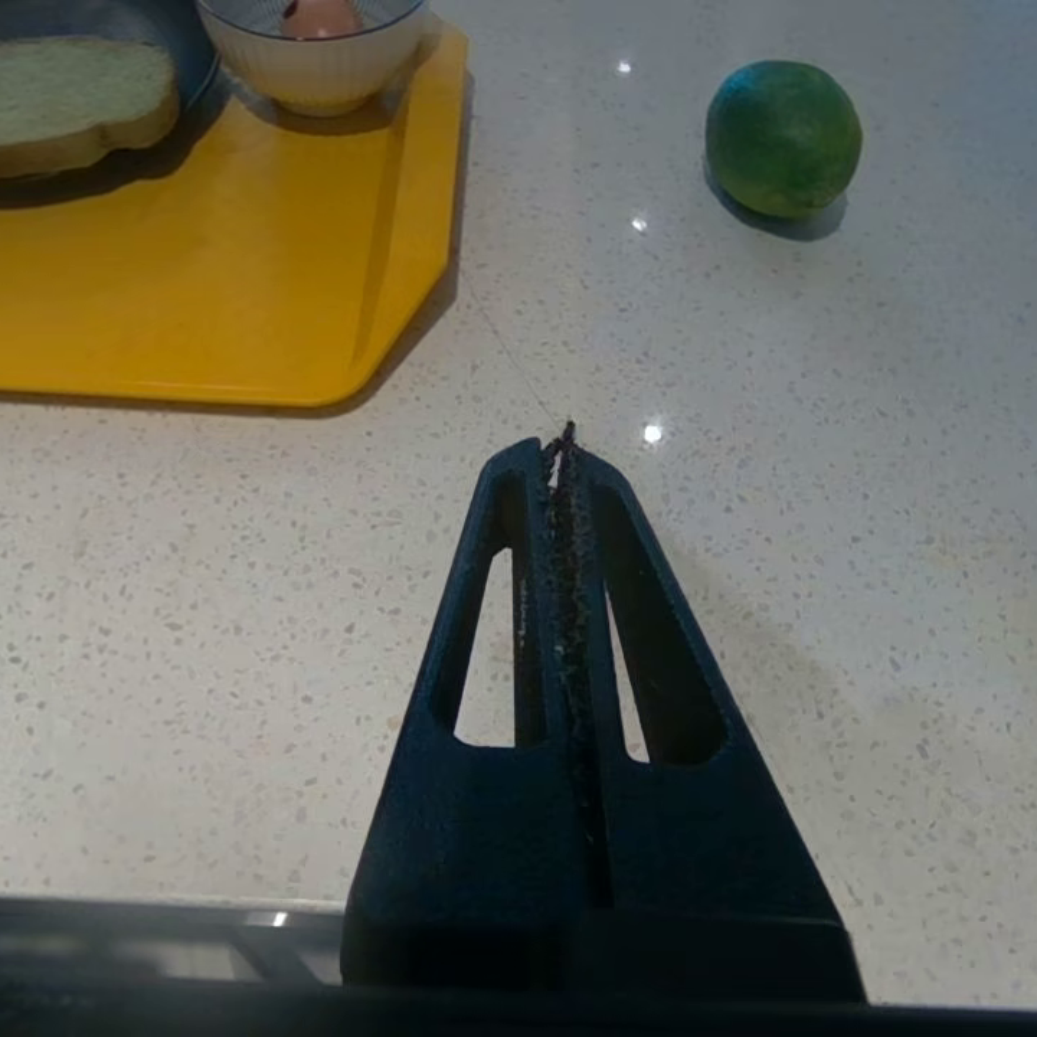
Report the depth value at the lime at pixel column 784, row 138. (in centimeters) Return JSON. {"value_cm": 41.3}
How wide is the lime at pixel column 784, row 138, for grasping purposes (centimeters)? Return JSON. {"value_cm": 6.9}
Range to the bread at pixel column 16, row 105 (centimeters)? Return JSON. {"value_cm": 43.4}
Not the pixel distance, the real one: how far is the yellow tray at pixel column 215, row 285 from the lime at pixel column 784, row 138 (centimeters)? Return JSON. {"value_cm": 26.4}
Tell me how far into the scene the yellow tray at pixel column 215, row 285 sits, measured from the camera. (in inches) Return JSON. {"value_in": 16.6}
